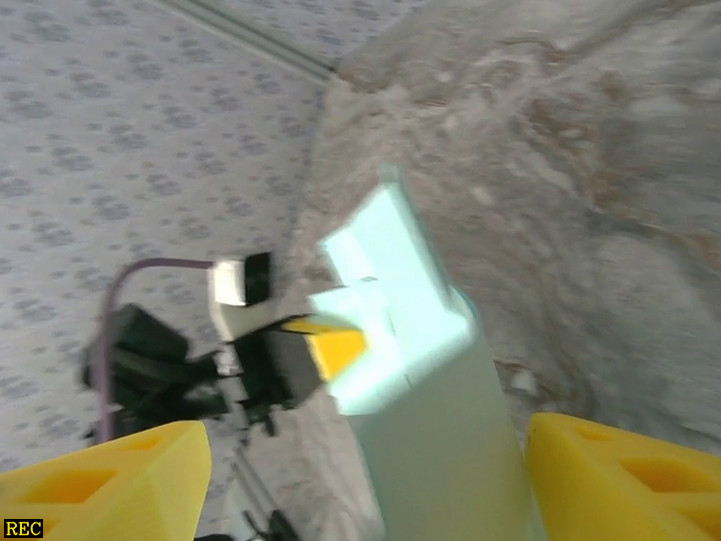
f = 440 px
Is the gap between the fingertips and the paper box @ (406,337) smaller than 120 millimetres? no
